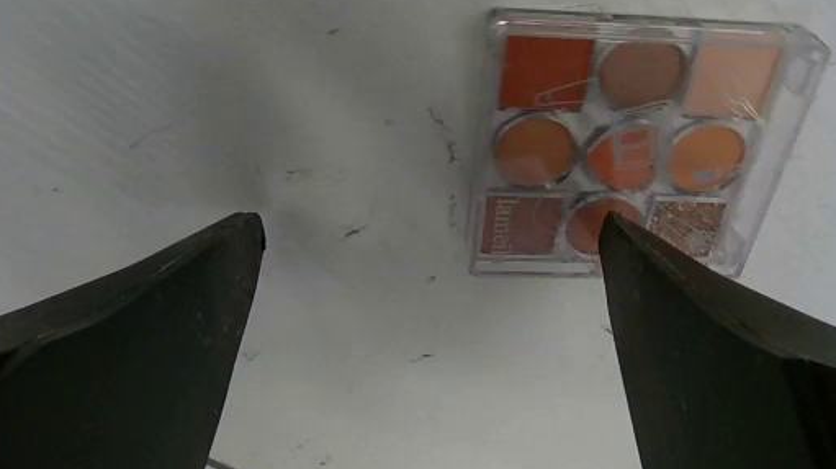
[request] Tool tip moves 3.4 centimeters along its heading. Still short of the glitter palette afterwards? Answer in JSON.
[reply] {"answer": false}
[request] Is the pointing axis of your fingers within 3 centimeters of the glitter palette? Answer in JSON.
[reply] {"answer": false}
